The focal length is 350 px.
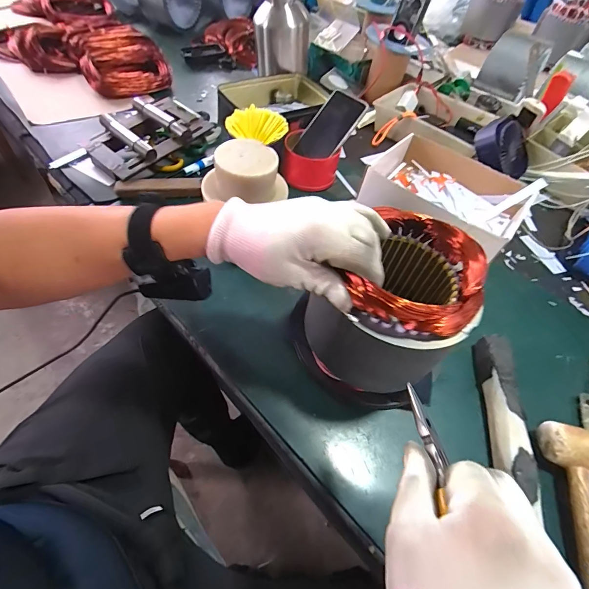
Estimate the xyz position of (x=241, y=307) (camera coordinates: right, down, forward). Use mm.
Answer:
(-72, 17, 466)

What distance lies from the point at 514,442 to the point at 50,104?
1.18 meters

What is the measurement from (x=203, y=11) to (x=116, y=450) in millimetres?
1220

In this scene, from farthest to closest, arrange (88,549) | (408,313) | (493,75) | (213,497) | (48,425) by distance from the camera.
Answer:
(213,497) > (493,75) > (48,425) > (88,549) > (408,313)

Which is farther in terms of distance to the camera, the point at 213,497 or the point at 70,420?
the point at 213,497

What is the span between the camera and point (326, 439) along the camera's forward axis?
38.8cm

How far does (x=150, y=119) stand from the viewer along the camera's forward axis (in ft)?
2.07

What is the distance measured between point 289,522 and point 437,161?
3.193ft

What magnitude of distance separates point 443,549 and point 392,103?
873mm

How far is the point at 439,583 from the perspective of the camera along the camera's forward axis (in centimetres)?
17.0

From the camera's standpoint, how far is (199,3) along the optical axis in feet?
3.31

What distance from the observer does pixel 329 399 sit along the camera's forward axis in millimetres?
419

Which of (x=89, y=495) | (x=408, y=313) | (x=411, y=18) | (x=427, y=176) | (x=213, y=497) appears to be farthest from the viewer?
(x=213, y=497)

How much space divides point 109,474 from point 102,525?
0.07 metres

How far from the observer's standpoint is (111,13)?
0.97 metres

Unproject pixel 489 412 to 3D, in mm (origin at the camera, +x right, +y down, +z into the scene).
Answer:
(226, 137, 414)

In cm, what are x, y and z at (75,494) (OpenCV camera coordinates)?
(-25.0, 22.8, 39.3)

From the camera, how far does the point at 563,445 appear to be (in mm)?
376

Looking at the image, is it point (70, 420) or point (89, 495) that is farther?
point (70, 420)

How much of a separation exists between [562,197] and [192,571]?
35.11 inches

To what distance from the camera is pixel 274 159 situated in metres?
0.44

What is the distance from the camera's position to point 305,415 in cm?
40.3

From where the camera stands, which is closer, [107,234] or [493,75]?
[107,234]
